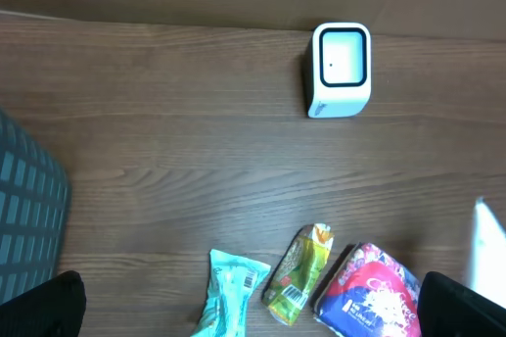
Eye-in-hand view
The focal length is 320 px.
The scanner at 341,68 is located 17.4 in from the end effector's fingertips.
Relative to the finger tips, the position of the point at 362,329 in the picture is lower.
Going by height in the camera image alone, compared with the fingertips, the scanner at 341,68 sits higher.
